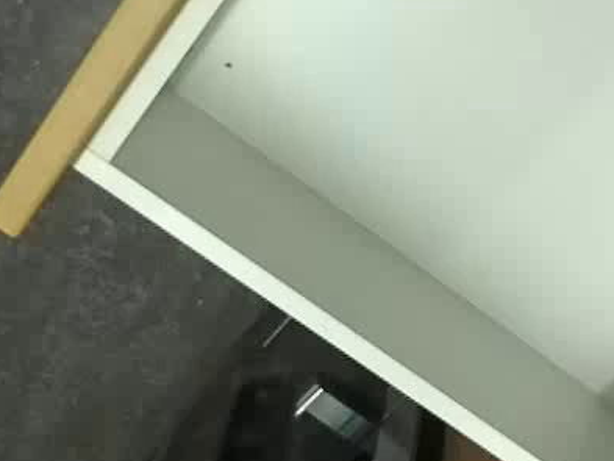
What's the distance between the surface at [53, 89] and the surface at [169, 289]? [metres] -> Approximately 0.302m.
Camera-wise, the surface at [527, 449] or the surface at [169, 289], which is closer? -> The surface at [527, 449].
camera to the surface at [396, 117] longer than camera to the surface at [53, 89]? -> No.
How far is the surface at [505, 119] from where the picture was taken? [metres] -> Approximately 0.546m.
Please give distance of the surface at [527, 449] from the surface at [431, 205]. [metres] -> Approximately 0.130m.
